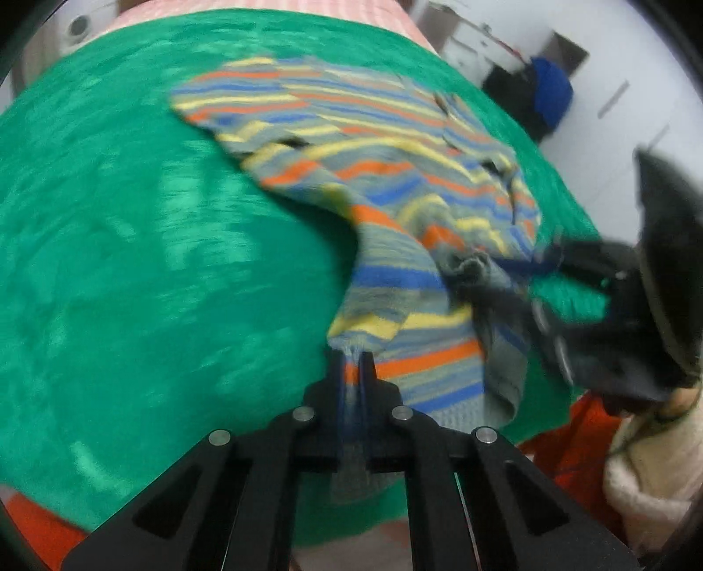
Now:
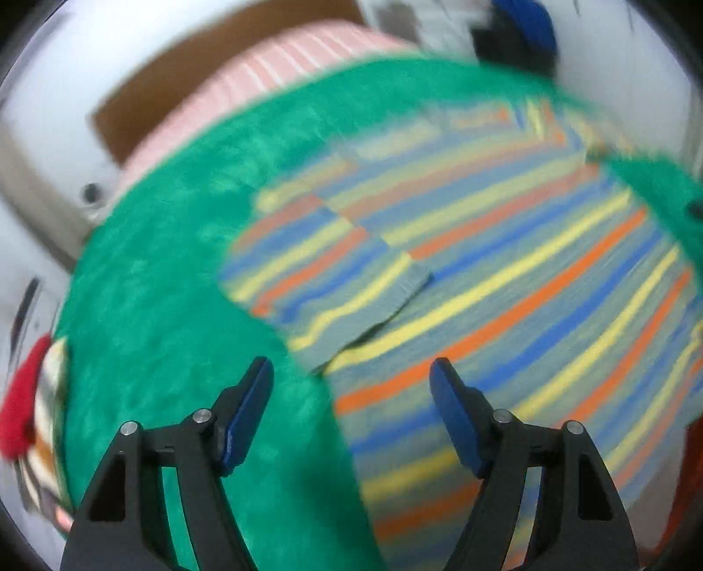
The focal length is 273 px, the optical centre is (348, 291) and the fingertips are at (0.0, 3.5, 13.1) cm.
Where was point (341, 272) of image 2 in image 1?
[272, 117]
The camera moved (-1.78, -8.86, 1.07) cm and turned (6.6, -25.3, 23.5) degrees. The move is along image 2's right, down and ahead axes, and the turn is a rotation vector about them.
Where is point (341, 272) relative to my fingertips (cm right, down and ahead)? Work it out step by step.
Same point in image 1: (272, 117)
Lens distortion: too large to triangulate
Estimated depth ≈ 21.7 cm
Right of the camera = (x - centre x) × depth / focal length = (341 - 348) × 21.7 / 273 = -0.6 cm
Down from the camera = (y - centre y) × depth / focal length = (272 - 291) × 21.7 / 273 = -1.5 cm
Offset = (right, down, depth) - fingertips = (-0.6, -1.5, 21.7) - (0.0, 3.5, 13.1) = (-0.6, -5.0, 8.6) cm
Would the fingertips close on that exact spot? no
